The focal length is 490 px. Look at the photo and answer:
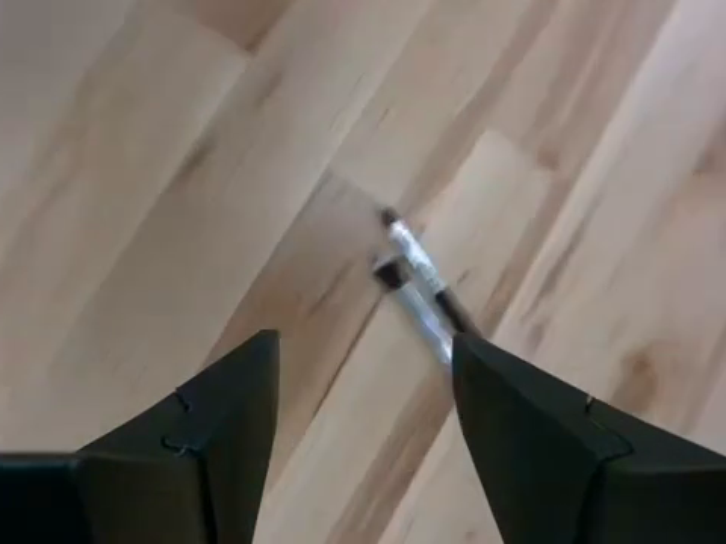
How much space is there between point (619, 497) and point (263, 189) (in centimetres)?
14.3

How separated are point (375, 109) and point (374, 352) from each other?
9.1 cm

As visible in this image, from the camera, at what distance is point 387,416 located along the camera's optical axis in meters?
0.179

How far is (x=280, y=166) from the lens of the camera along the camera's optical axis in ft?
0.574

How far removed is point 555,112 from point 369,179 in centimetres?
8.4

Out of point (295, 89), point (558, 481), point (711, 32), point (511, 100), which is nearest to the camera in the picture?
point (558, 481)

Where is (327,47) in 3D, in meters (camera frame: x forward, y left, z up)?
(0.182, 0.014, 0.084)

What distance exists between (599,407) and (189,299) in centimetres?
13.0

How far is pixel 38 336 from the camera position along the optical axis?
151mm

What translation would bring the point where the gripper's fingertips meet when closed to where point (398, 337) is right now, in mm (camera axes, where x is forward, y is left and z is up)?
(72, -12, -4)

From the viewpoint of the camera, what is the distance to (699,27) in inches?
8.89

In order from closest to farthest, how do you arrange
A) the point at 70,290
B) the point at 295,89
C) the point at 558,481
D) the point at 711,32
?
1. the point at 558,481
2. the point at 70,290
3. the point at 295,89
4. the point at 711,32

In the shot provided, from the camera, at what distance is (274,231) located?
173 millimetres

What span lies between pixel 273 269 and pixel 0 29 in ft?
0.401

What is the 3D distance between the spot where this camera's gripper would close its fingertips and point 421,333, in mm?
77

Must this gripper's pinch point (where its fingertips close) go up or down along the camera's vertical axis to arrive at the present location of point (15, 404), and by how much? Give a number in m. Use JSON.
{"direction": "down", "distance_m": 0.023}

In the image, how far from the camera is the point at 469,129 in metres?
0.195

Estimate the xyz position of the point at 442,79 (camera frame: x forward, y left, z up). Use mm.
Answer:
(193, -30, 75)

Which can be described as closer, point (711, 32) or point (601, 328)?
point (601, 328)

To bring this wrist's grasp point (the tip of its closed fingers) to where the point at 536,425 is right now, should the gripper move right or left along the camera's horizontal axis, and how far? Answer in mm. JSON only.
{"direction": "right", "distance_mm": 25}

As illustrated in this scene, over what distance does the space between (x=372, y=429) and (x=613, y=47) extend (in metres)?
0.185

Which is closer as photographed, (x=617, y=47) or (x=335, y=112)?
(x=335, y=112)

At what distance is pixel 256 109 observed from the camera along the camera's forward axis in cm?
17.4

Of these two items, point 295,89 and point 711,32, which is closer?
point 295,89

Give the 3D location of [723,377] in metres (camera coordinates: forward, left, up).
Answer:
(0.217, -0.150, -0.044)

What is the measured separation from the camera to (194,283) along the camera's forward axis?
0.165m

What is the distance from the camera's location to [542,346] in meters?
0.196
